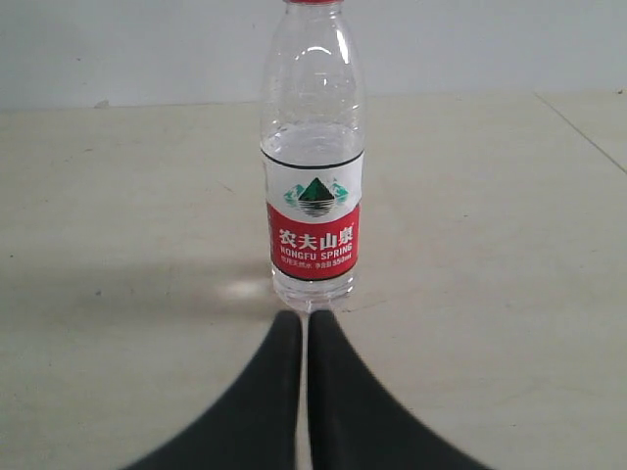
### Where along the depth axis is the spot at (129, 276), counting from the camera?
38.5 centimeters

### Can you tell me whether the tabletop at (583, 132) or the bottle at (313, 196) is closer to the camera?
the bottle

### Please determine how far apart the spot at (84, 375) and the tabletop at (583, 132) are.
57.4 centimeters

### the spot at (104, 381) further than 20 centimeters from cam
yes

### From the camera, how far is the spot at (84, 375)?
31.2 centimeters

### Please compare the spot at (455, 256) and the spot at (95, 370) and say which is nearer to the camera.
the spot at (95, 370)

